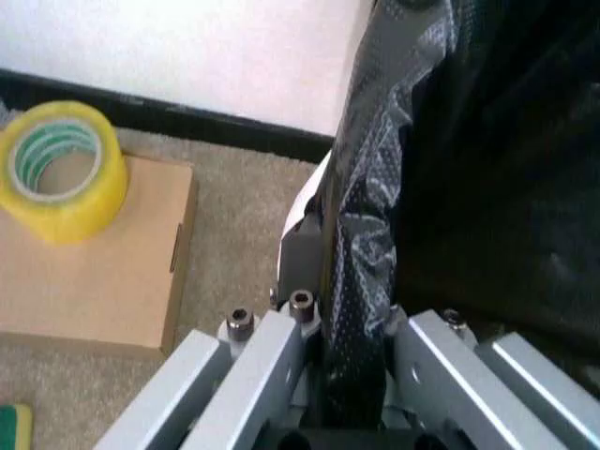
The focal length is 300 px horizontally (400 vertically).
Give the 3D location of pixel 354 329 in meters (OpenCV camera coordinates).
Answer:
(0.015, 0.021, 0.081)

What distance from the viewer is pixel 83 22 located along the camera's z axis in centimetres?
37.3

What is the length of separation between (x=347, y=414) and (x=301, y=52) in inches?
15.00

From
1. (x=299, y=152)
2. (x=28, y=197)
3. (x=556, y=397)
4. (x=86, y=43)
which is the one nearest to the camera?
(x=556, y=397)

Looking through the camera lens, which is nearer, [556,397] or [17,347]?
[556,397]

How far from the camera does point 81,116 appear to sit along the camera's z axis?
36.0 cm

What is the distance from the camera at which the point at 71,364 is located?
34.6 cm

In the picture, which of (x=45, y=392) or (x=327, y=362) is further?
(x=45, y=392)

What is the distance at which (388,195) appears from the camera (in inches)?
3.25

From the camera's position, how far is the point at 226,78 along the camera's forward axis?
0.43 metres

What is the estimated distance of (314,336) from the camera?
0.305 ft

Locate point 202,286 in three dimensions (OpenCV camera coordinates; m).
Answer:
(-0.133, 0.062, 0.423)

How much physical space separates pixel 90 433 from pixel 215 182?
0.29 meters

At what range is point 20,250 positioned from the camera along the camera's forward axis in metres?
0.33

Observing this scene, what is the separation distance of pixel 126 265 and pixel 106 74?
22.4 cm

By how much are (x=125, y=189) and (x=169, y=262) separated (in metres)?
0.09

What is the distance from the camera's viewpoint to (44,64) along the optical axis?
422 millimetres

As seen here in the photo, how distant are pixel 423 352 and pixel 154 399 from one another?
6.4 centimetres

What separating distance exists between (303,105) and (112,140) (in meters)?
0.26

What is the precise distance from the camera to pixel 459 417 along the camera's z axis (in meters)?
0.07

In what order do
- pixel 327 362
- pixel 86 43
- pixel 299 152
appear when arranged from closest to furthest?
1. pixel 327 362
2. pixel 86 43
3. pixel 299 152

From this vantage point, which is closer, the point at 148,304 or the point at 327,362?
the point at 327,362

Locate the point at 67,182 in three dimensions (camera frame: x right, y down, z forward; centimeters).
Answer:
(-28.8, -4.1, 37.3)
